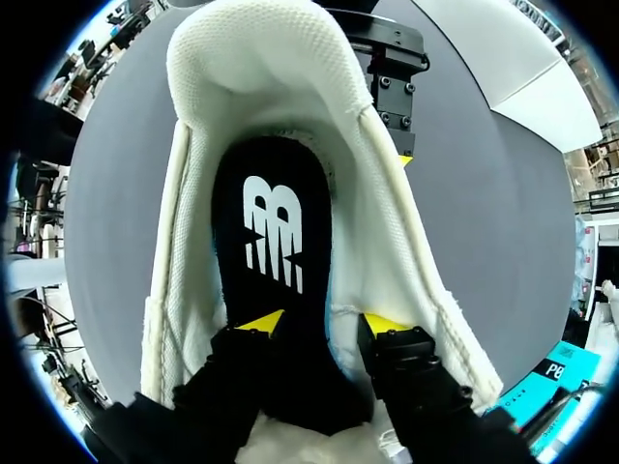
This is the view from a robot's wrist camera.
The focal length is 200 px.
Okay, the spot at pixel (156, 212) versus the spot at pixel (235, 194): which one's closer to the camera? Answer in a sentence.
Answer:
It's the spot at pixel (235, 194).
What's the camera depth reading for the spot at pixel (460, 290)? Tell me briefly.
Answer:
Close to 13.7 cm.
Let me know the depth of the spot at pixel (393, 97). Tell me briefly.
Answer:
Roughly 8.0 cm.
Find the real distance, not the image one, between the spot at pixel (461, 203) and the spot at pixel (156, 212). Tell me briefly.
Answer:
Approximately 25.5 cm.
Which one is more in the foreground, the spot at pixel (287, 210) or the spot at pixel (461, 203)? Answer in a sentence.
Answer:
The spot at pixel (287, 210) is closest.
